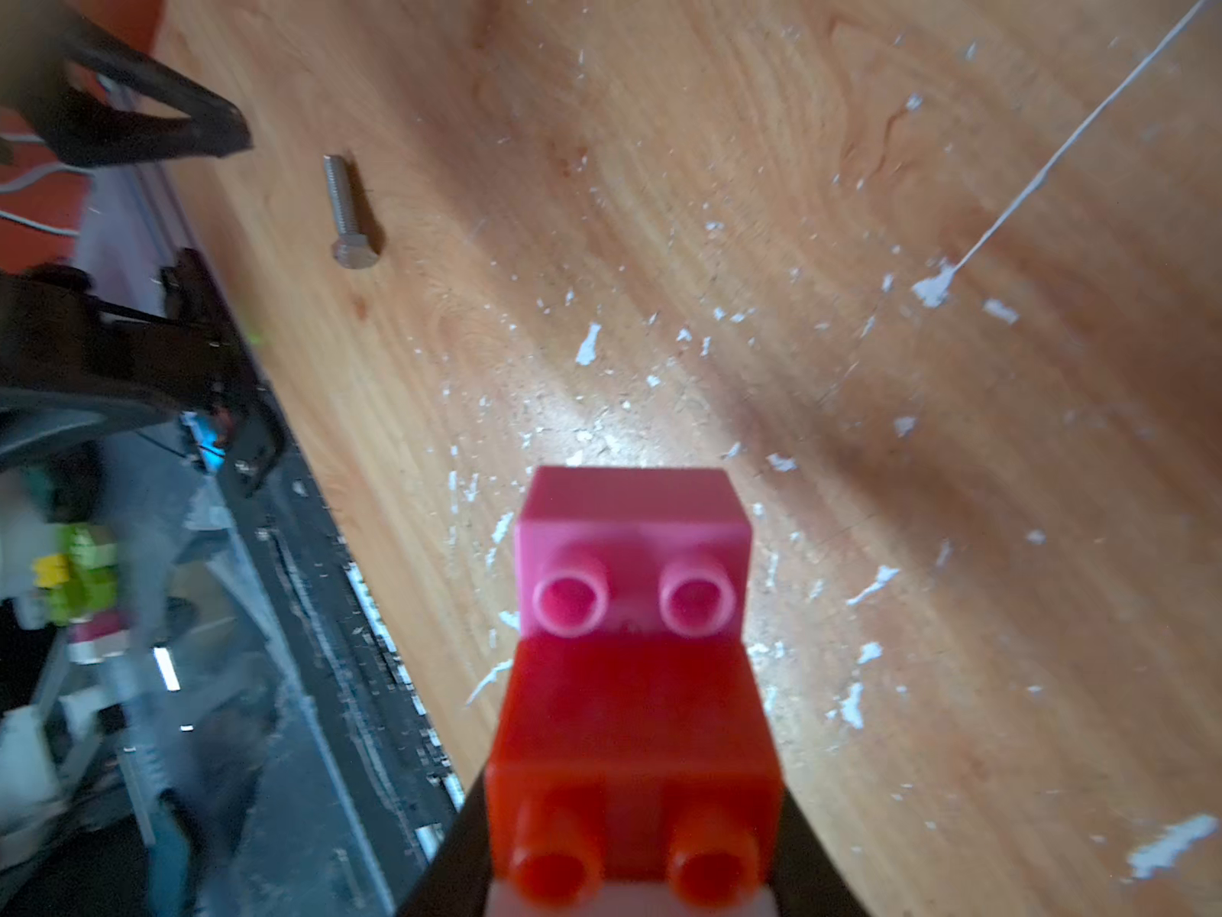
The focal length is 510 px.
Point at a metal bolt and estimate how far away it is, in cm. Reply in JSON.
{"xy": [348, 212], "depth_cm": 30.9}
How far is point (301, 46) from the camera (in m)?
0.335
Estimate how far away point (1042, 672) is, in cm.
16.5
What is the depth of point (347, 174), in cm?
31.9
